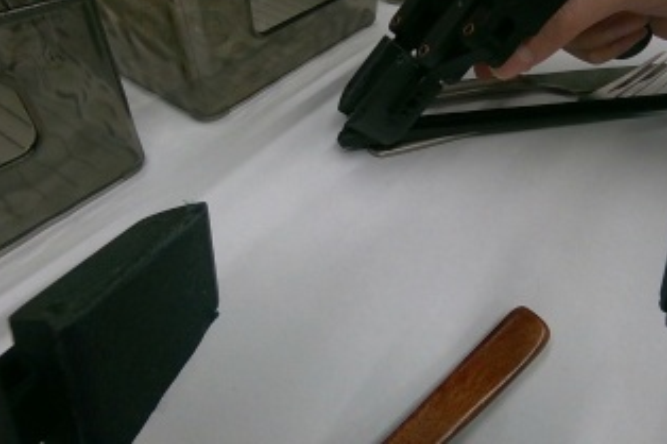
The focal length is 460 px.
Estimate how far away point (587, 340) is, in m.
0.17
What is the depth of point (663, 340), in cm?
16.9
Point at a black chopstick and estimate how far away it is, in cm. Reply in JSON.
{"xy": [572, 113], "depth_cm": 25.3}
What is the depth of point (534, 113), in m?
0.25
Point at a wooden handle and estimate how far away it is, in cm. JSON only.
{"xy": [472, 381], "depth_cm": 14.6}
